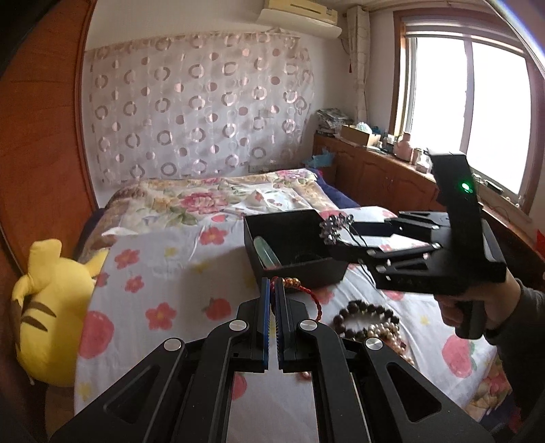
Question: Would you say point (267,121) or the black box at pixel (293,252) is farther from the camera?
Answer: Point (267,121)

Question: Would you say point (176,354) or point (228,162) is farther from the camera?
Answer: Point (228,162)

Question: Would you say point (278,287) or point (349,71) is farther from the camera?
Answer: Point (349,71)

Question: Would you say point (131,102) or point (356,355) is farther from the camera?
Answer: Point (131,102)

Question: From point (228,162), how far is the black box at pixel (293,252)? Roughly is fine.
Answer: 74 inches

